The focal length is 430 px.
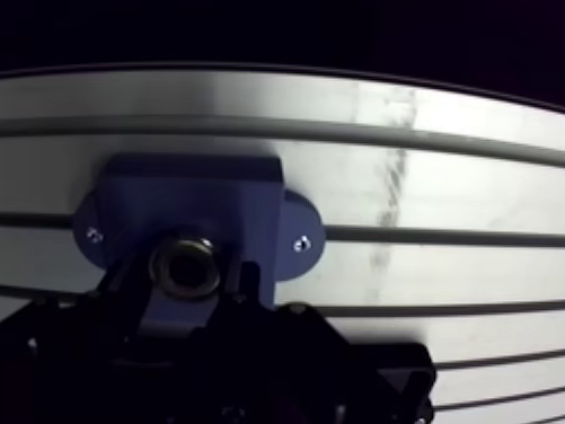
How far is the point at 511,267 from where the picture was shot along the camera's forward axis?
0.224 meters

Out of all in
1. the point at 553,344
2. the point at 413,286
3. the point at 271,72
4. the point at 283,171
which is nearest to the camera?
the point at 271,72

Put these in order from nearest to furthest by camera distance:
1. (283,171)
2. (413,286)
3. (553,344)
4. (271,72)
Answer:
1. (271,72)
2. (283,171)
3. (413,286)
4. (553,344)

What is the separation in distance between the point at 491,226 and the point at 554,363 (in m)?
0.166

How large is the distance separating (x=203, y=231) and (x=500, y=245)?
0.159 metres

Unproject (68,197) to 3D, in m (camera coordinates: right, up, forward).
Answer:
(-0.103, 0.007, 0.191)

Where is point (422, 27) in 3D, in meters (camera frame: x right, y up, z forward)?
(0.060, 0.079, 0.166)

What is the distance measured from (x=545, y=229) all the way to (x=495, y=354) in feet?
0.329

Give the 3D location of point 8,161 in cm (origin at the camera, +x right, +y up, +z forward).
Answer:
(-13.3, 2.5, 17.9)

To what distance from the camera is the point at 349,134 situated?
0.188 meters

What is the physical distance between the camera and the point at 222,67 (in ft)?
0.557

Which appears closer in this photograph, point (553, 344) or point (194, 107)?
point (194, 107)

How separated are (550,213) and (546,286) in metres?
0.055

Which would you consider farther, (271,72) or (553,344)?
(553,344)

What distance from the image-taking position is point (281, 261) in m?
0.199

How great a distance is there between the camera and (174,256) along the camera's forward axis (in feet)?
0.561

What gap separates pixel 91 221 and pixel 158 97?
0.065 m

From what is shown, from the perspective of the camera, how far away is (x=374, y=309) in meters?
0.238

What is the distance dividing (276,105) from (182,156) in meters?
0.046

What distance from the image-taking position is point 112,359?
0.335ft

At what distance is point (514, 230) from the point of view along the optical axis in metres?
0.212

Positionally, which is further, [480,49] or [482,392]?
[482,392]

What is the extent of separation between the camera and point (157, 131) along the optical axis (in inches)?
7.14
